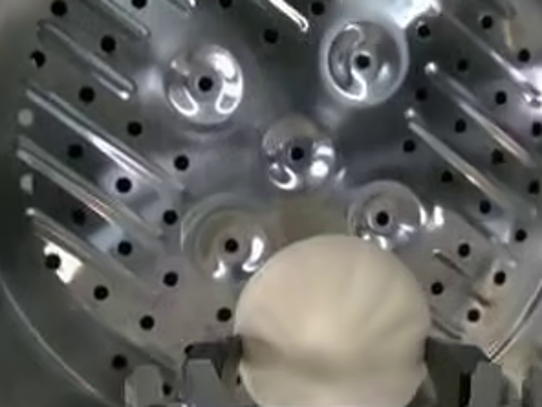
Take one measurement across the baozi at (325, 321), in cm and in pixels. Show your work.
Real size: about 7.8 cm
Endpoints: (233, 321), (429, 321)
Apparent size = 429 - 233 = 196 px
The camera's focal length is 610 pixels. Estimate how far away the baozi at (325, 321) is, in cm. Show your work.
Distance from the camera = focal length * real size / apparent size = 610 * 7.8 / 196 = 24.3 cm
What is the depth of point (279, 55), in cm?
27.1
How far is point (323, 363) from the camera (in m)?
0.236
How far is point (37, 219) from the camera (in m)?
0.268
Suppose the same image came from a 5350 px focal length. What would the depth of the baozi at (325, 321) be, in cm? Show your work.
Distance from the camera = focal length * real size / apparent size = 5350 * 7.8 / 196 = 212.9 cm
